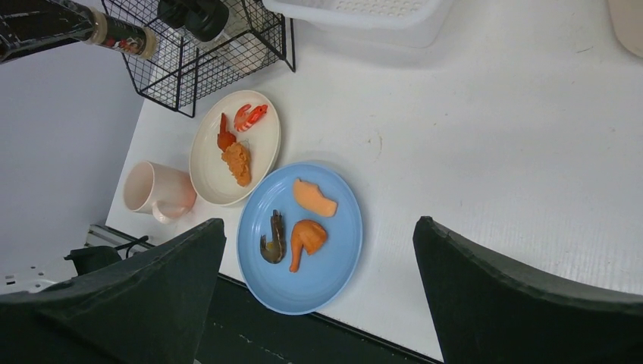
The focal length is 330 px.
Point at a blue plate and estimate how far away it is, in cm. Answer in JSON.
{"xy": [293, 293], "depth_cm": 43.5}
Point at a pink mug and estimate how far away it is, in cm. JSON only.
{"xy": [159, 193], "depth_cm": 51.8}
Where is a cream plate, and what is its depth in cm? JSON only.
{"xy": [215, 185], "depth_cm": 56.1}
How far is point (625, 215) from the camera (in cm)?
29.1
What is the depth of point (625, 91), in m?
0.312
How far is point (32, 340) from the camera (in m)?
0.053
